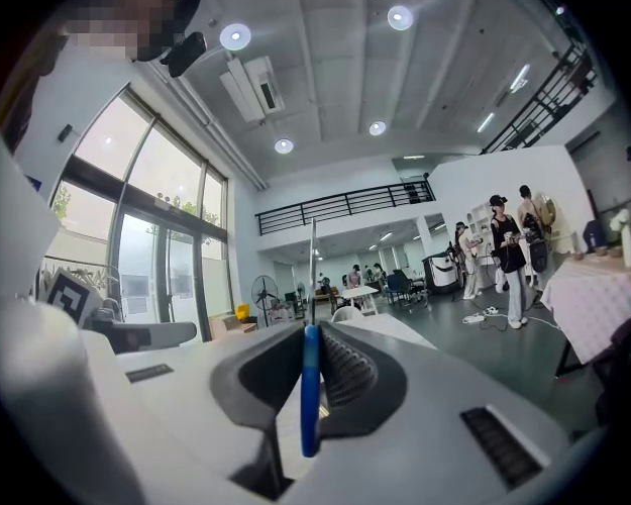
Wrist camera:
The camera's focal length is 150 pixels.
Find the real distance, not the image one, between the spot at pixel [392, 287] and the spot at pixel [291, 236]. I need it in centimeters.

310.2 centimeters.

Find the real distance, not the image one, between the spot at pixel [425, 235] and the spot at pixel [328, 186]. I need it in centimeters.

333.1 centimeters.

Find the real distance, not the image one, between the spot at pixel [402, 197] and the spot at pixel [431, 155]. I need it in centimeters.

235.4 centimeters.

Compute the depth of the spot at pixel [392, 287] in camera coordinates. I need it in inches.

137.0 inches.

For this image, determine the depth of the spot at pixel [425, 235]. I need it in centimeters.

385.8 centimeters.

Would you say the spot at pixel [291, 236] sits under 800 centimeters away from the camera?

Yes.

